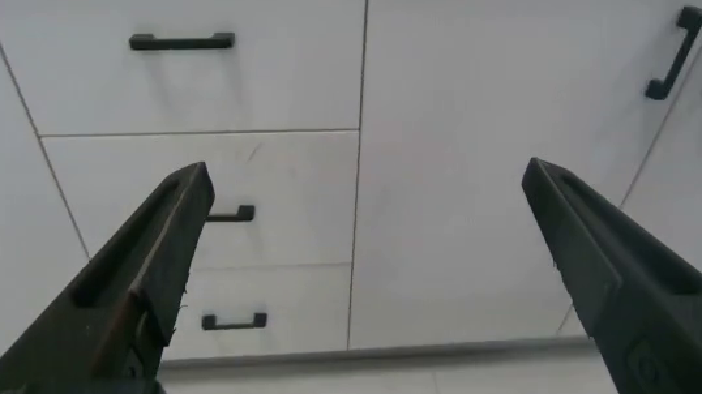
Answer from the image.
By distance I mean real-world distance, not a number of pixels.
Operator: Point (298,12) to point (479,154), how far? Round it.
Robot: Close to 29cm.
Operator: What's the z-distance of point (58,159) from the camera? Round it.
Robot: About 48cm.
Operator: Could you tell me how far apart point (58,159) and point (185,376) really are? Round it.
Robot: 51cm or so.
